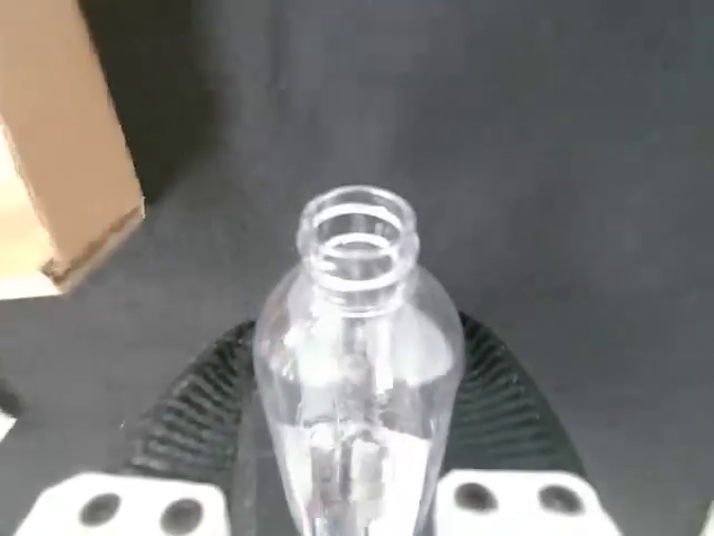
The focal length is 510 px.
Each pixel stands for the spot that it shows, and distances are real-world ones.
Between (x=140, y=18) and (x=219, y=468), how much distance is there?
11.5 centimetres

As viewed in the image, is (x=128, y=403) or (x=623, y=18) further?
(x=128, y=403)

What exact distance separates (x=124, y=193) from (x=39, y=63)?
41mm

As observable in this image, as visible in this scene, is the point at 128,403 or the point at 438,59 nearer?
the point at 438,59

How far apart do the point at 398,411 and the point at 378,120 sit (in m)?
0.081

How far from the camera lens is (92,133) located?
13.5 cm

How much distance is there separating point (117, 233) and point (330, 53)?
0.254 feet

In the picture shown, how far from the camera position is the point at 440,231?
0.159 m

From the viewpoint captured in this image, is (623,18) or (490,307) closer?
(623,18)

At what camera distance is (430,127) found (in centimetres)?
14.3

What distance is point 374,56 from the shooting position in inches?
5.33

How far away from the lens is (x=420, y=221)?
158 millimetres

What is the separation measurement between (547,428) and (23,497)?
25.3cm

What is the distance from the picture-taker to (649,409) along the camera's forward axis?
0.619ft

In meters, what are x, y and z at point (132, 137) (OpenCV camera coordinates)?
(-0.065, -0.037, 0.151)

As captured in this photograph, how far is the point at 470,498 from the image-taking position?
78 mm

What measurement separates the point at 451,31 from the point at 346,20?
27 millimetres

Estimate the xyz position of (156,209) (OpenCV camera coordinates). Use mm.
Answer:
(-62, -17, 161)

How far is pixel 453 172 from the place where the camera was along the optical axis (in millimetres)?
149

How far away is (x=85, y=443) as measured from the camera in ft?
0.716

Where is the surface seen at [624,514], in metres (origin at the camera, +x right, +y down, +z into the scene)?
(0.118, 0.109, 0.219)
